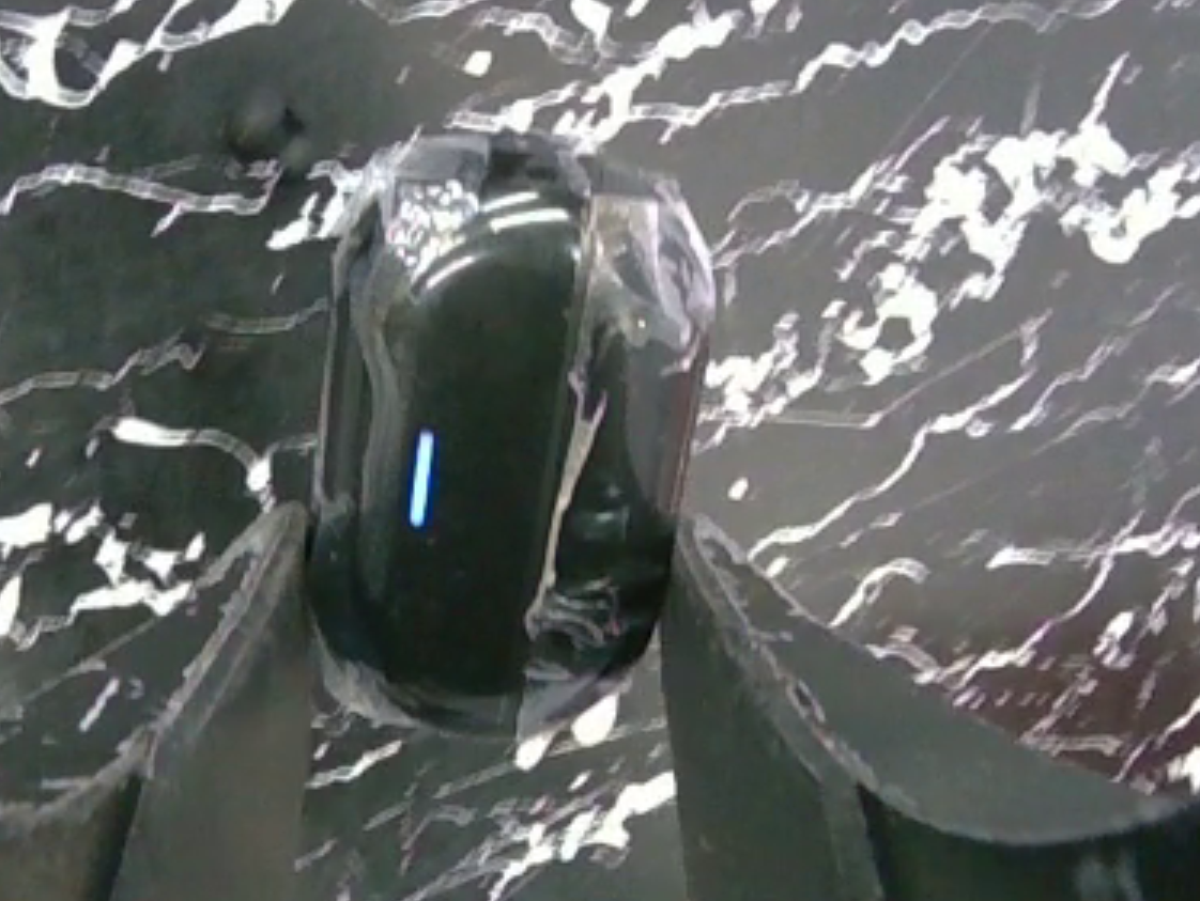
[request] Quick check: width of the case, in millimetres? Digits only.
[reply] 38
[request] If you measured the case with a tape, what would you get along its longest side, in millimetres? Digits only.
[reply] 64
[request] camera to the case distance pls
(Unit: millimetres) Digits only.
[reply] 123
